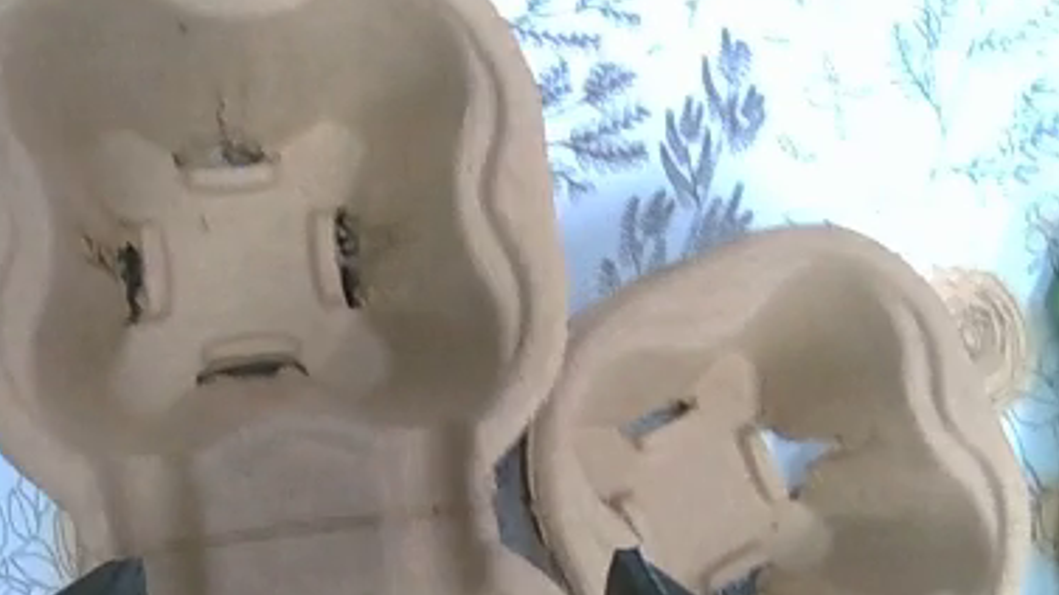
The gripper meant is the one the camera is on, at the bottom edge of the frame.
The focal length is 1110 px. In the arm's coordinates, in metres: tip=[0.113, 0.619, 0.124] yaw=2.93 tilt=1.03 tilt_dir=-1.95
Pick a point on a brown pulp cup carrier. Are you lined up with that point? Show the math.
Brown pulp cup carrier: pixel (251, 237)
Going straight down, the gripper lands at: (321, 587)
Gap right in the picture: about -0.009 m
Gap up in the picture: about 0.070 m
Picture right, in the arm's axes = (cos(yaw), sin(yaw)) = (cos(2.93), sin(2.93)) = (-0.978, 0.210)
Picture up, in the arm's axes = (-sin(yaw), cos(yaw)) = (-0.210, -0.978)
Move = gap right * picture right + gap up * picture up = -0.009 * (-0.978, 0.210) + 0.070 * (-0.210, -0.978) = (-0.006, -0.070) m
Target = tip + move = (0.113, 0.619) + (-0.006, -0.070) = (0.107, 0.549) m
Length of the move = sqrt((-0.006)^2 + (-0.070)^2) = 0.070 m
Lined up (within 0.02 m)? 0.070 >= 0.02, so no
